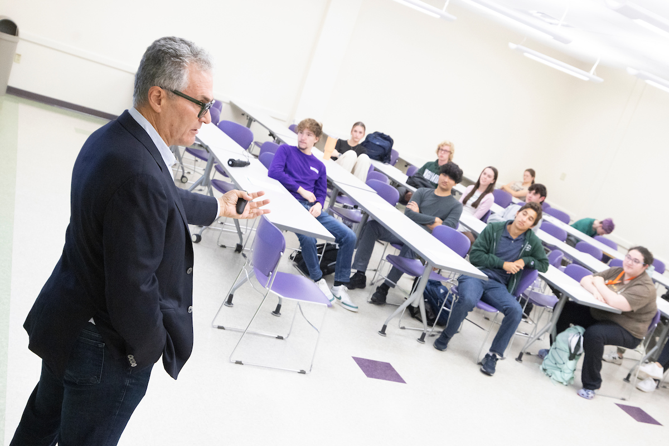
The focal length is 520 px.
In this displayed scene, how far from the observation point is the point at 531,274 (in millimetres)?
4082

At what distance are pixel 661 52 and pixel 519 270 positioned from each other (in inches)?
186

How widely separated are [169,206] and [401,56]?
8176 mm

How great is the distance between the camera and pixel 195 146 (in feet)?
19.4

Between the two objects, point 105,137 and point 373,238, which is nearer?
point 105,137

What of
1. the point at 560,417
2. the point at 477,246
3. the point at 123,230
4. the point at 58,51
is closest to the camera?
the point at 123,230

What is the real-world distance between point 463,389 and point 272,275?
1522 mm

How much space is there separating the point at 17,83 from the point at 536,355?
697 centimetres

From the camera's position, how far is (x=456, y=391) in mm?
3348

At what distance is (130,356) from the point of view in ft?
3.74

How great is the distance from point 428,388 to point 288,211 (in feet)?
4.79

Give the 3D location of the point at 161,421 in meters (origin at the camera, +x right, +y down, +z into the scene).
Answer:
(-0.71, 0.82, 2.16)

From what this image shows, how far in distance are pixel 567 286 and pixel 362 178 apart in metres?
2.66

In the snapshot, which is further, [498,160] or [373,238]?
[498,160]

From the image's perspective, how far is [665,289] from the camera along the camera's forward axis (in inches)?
256

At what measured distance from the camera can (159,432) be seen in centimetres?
210

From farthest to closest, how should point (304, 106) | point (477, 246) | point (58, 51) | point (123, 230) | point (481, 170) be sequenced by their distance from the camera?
point (481, 170) > point (304, 106) > point (58, 51) > point (477, 246) > point (123, 230)

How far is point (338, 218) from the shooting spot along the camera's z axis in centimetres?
588

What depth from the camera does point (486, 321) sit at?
489 centimetres

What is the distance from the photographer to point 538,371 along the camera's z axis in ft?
13.7

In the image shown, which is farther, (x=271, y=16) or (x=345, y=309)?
(x=271, y=16)

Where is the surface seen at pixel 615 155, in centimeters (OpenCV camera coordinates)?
(482, -115, 895)

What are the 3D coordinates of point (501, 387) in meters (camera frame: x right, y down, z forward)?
(1.17, 1.15, 3.64)
